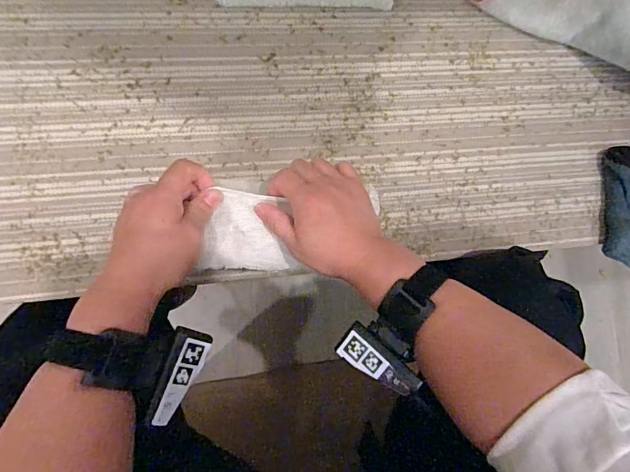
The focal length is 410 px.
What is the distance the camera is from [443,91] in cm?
43.8

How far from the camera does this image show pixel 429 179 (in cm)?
44.0

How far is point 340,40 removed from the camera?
43.1cm

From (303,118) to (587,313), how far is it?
933 mm

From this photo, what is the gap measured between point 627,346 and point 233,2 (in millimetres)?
1150

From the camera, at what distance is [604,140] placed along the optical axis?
1.482ft

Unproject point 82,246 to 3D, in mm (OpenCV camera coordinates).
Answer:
(-223, 8, 421)

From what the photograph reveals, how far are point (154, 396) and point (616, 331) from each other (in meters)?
1.08

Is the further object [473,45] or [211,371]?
[211,371]

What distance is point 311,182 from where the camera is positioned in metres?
0.35

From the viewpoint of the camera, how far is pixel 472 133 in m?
0.44

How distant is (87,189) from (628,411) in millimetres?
475

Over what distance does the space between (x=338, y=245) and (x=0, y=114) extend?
13.92 inches

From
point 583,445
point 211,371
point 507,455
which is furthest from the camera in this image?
point 211,371

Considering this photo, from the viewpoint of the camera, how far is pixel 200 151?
0.42 metres

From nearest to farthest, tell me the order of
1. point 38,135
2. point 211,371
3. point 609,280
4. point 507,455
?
1. point 507,455
2. point 38,135
3. point 211,371
4. point 609,280

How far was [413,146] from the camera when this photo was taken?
0.44 metres

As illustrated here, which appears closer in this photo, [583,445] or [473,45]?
[583,445]

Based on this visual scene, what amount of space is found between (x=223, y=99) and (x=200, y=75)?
0.111 ft

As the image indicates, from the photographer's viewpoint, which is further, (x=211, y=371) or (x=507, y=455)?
(x=211, y=371)

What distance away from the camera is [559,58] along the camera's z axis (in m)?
0.45

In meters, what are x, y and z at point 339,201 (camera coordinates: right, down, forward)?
(0.022, -0.030, 0.344)

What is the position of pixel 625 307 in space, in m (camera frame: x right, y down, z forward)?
(0.766, 0.176, 0.951)
